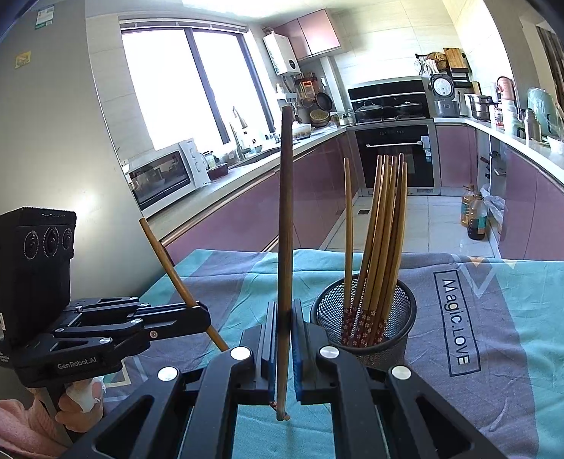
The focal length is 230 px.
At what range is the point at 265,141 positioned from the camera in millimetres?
1931

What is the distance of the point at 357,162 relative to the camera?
2.28 meters

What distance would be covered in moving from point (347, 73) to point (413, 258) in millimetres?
2784

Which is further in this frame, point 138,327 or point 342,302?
point 342,302

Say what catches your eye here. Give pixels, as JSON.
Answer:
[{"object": "cloth-covered table", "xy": [508, 330]}, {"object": "dark brown chopstick", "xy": [286, 215]}, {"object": "black mesh cup", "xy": [389, 311]}]

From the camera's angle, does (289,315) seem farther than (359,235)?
No

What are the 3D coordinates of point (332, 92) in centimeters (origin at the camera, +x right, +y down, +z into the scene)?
(60.3, -167.3, 243.3)

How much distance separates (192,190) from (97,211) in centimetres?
56.9

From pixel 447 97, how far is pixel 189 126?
2411 mm

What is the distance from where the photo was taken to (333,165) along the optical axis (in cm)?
192.4

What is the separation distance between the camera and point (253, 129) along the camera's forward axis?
7.020 feet

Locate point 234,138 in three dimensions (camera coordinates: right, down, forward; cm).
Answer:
(-34.6, -66.6, 159.7)

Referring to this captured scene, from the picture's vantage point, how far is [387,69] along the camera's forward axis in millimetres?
1992

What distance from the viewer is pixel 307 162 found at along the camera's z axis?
1514mm

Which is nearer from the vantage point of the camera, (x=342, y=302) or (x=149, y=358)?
(x=342, y=302)

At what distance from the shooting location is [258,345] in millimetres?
81

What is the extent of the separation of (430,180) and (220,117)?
2024 mm

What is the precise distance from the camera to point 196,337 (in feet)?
1.04
